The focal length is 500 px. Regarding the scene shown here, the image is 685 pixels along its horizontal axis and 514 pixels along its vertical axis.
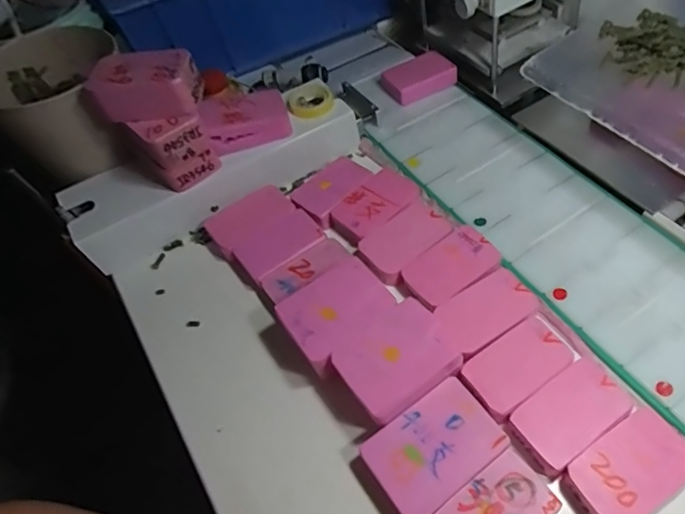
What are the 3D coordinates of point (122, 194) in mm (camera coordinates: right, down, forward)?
(-180, -52, 465)

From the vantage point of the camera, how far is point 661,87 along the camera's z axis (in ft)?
1.082

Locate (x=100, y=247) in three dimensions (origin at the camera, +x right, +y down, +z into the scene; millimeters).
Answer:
(-190, -6, 446)

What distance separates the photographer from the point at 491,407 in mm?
307

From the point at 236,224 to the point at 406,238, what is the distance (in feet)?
0.495

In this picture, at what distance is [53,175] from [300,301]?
283mm

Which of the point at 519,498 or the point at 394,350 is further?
the point at 394,350

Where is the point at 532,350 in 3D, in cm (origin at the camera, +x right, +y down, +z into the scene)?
(13.0, 6.4, 32.0)

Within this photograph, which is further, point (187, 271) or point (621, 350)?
point (187, 271)

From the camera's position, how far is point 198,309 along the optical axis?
0.421 metres

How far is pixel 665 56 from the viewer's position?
0.340 meters

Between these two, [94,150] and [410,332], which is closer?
[410,332]

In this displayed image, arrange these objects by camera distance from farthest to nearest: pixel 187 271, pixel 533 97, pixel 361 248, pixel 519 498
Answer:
pixel 533 97 > pixel 187 271 > pixel 361 248 > pixel 519 498

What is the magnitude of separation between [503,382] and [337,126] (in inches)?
11.19

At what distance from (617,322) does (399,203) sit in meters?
0.200

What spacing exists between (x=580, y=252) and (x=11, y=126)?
44.9 centimetres

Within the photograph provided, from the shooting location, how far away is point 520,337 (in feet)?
1.076

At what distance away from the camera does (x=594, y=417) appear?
0.283m

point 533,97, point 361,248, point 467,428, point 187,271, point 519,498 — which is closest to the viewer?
point 519,498

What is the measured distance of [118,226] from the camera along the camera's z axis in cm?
44.6

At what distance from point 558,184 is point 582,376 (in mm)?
188

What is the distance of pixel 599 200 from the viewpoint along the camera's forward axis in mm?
399

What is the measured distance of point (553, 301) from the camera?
0.350 metres
